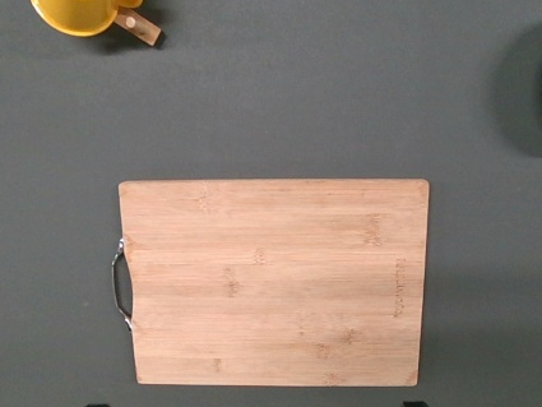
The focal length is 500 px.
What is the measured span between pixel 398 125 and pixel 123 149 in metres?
0.295

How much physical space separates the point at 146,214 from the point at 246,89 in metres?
0.172

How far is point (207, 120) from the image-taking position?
53.5 centimetres

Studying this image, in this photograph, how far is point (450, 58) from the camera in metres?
0.511

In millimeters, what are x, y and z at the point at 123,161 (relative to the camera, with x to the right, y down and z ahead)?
(-160, -44, 547)

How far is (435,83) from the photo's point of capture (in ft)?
1.690

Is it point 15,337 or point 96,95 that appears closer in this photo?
point 96,95

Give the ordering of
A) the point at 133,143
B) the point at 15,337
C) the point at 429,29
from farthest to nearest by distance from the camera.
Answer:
the point at 15,337
the point at 133,143
the point at 429,29

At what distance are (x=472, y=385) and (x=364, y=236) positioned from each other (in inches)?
8.97

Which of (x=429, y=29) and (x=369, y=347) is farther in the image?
(x=369, y=347)

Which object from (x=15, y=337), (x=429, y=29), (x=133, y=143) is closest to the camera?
(x=429, y=29)

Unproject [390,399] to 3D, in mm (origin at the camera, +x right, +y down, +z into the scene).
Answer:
(143, 235, 566)

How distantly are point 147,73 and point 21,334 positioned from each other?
0.341m

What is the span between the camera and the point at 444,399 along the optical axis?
22.14 inches

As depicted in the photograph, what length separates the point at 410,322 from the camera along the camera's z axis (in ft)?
1.777

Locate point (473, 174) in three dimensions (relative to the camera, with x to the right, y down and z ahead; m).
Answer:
(0.217, -0.031, 0.525)

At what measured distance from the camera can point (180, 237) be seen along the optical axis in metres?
0.545

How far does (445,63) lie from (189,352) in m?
0.423

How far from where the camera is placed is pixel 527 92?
51.0 cm

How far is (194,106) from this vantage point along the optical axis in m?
0.534

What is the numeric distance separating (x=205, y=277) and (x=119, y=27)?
27.6 centimetres

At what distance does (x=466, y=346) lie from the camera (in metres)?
0.551

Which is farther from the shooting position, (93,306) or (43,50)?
(93,306)
